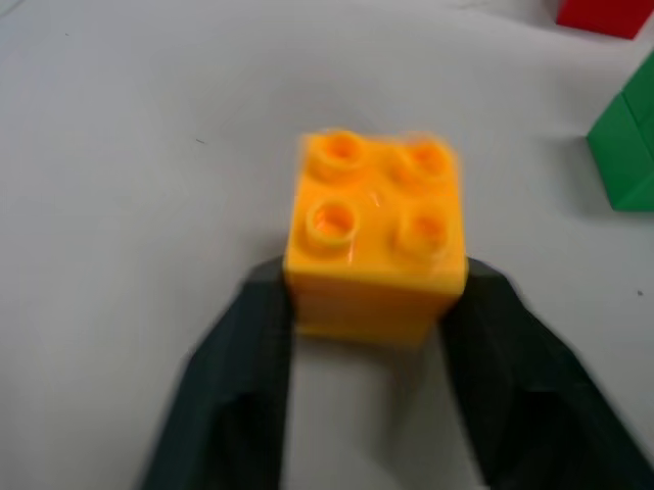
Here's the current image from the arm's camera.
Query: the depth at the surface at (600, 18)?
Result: 16.0 centimeters
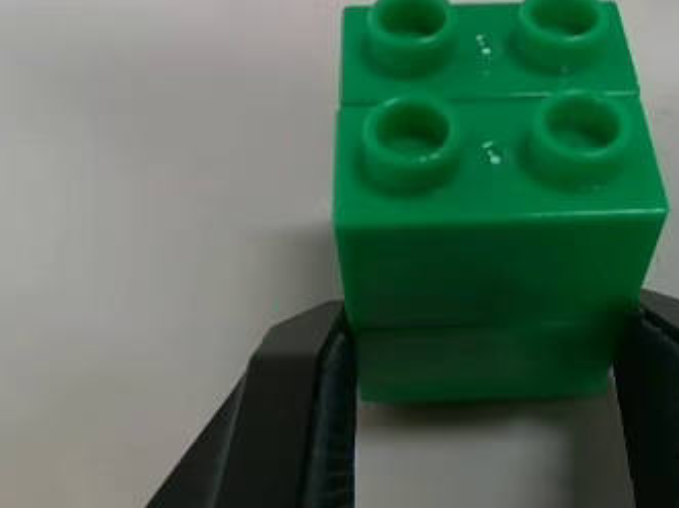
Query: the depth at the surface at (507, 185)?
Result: 8.3 centimeters
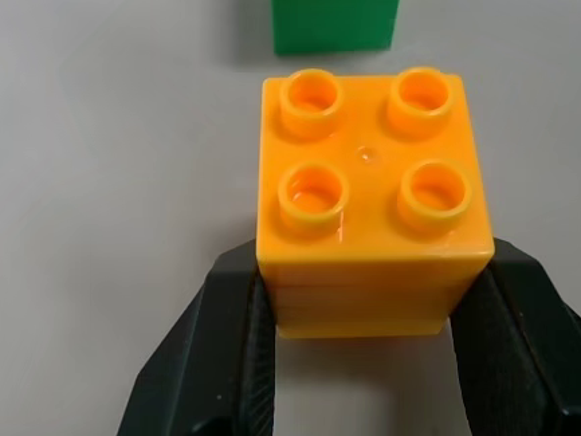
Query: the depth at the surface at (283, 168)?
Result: 8.2 centimeters
